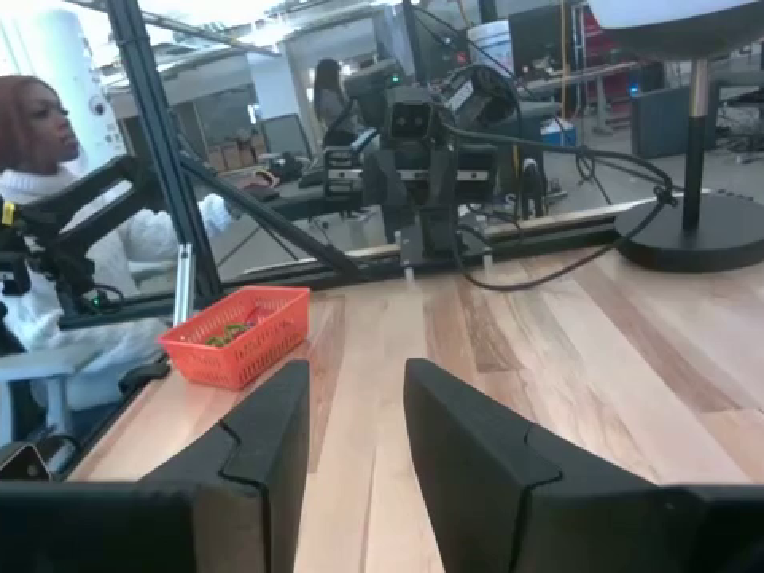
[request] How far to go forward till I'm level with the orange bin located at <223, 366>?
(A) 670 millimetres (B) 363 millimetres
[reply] B
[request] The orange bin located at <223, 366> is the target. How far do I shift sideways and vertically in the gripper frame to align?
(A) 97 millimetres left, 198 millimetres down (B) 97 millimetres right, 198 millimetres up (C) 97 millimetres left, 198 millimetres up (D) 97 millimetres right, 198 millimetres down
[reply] A
